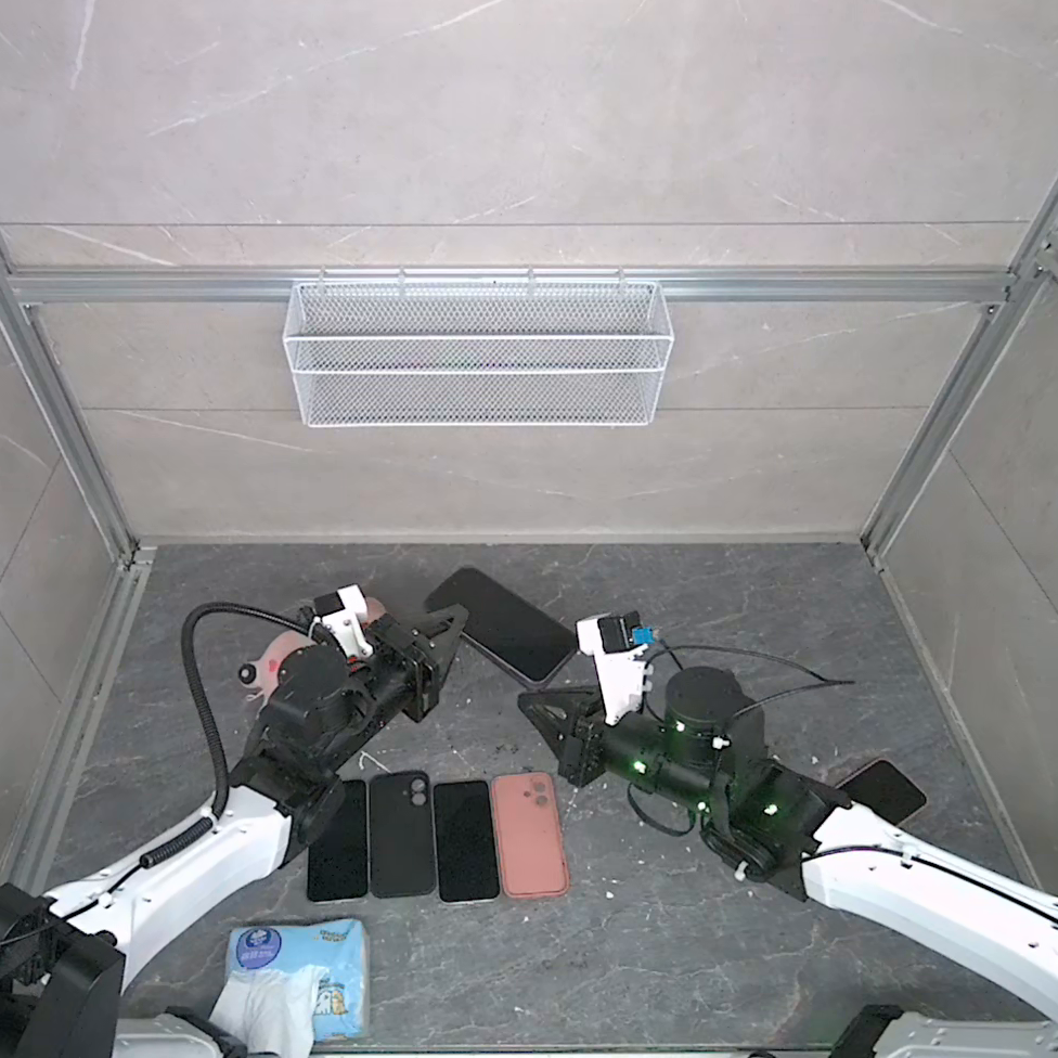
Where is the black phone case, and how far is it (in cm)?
(401, 804), 95.1 cm
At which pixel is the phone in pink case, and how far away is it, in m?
(465, 854), 0.912 m
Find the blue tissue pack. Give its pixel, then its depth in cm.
(338, 946), 79.4 cm
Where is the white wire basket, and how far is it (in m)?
(397, 352), 0.918 m
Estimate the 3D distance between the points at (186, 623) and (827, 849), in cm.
53.5
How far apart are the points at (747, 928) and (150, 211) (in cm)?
103.1
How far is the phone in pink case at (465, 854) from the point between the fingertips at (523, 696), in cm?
26.2
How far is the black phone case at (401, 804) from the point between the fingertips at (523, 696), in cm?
28.3
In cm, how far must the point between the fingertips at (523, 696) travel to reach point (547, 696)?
4.0
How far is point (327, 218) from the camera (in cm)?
89.3
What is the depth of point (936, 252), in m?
0.931
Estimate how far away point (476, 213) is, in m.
0.887
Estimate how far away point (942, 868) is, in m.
0.508
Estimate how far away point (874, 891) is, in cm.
52.7
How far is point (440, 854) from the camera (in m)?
0.900
